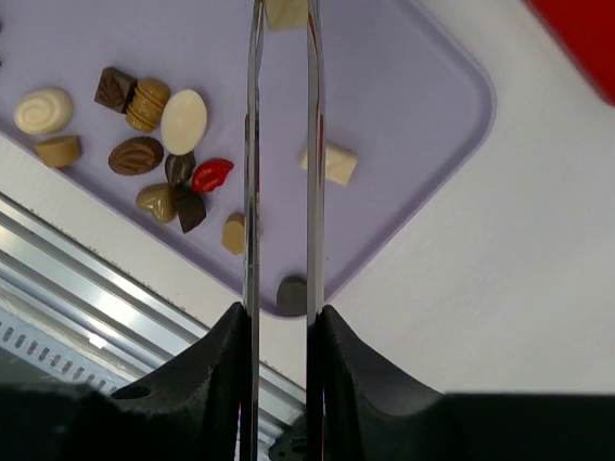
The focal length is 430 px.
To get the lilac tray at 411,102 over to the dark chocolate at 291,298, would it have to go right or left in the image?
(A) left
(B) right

A

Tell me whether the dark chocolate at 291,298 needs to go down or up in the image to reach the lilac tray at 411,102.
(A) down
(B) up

B

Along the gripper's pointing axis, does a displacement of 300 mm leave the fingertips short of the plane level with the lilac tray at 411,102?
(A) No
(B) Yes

A

